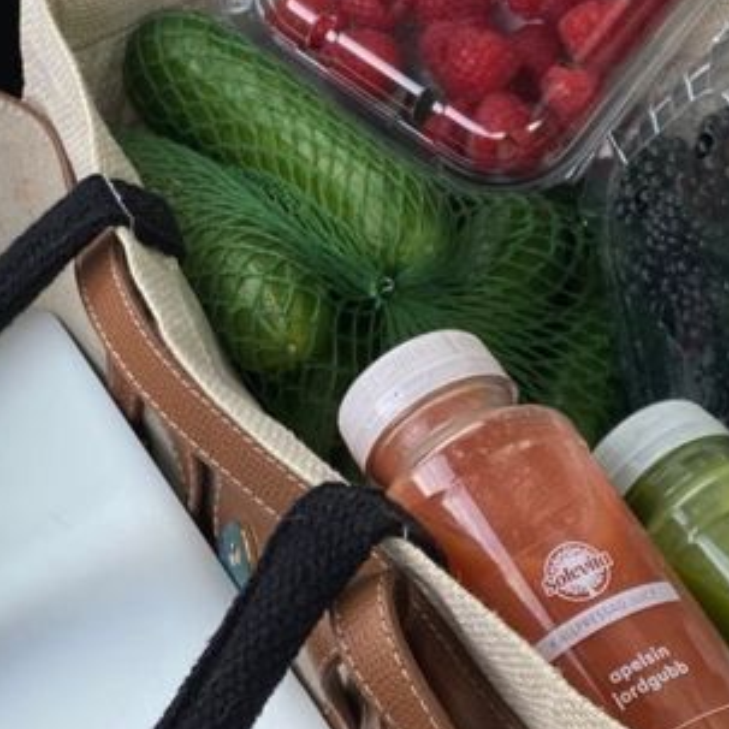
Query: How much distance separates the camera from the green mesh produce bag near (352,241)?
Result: approx. 105.3 centimetres
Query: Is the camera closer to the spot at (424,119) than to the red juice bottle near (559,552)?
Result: no
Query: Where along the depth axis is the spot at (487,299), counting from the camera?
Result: approx. 106.2 centimetres
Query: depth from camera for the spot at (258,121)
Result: approx. 106.3 centimetres
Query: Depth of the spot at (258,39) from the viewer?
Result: approx. 110.5 centimetres
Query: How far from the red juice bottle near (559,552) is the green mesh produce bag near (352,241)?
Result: approx. 17.4 centimetres
